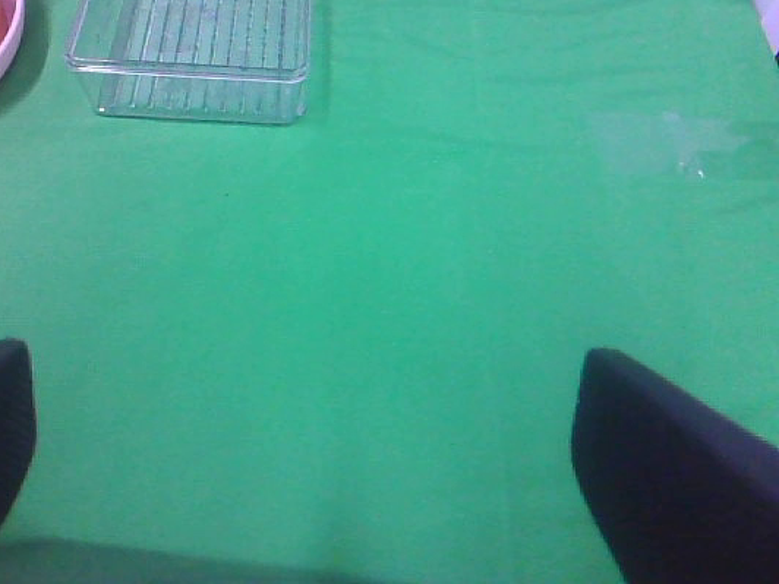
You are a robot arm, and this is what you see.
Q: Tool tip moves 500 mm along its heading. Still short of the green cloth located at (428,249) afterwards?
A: no
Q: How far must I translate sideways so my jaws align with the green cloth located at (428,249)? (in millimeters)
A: right 68 mm
